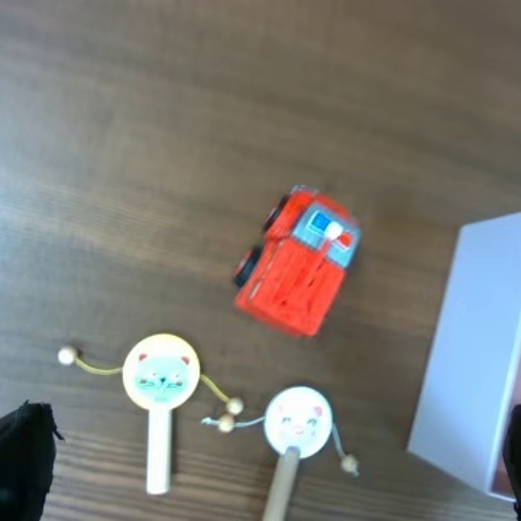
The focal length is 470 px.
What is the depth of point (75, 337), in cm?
31.2
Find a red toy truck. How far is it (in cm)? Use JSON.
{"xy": [290, 274], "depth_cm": 28.4}
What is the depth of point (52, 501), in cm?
30.0
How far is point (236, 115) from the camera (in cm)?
35.5
